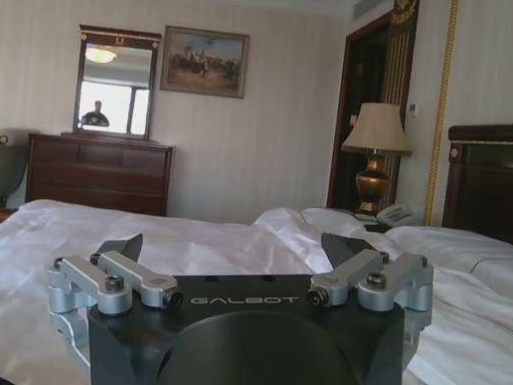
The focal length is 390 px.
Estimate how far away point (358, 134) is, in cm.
250.2
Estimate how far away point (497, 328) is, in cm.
70.9
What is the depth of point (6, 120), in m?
3.545
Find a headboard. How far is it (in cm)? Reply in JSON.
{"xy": [486, 188], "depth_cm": 183.7}
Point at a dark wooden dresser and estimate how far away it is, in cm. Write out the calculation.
Pixel: (95, 171)
Opposite edges: (29, 166), (168, 179)
Apparent size = √((168 − 29)² + (179 − 166)²) = 140 px
Actual size ≈ 112.2 cm
Distance from the camera = focal length × actual size ÷ apparent size = 390 × 112.2 ÷ 140 = 312.6 cm
